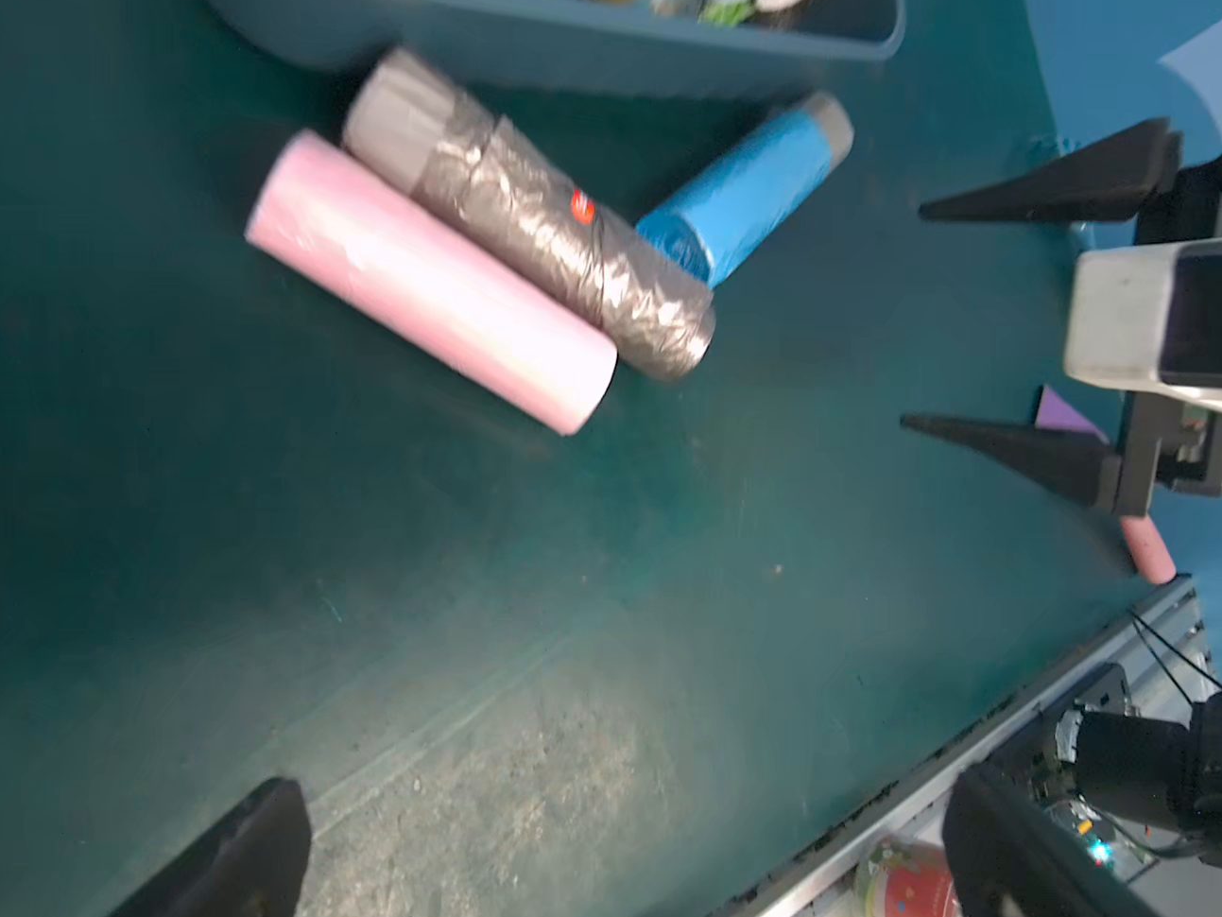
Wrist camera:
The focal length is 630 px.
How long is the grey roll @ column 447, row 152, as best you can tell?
approximately 0.152 meters
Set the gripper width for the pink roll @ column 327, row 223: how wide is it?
approximately 0.038 meters
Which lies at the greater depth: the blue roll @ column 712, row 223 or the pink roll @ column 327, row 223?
the blue roll
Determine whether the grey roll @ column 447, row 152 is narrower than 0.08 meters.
yes
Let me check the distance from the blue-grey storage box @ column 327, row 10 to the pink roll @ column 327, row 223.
approximately 0.060 meters
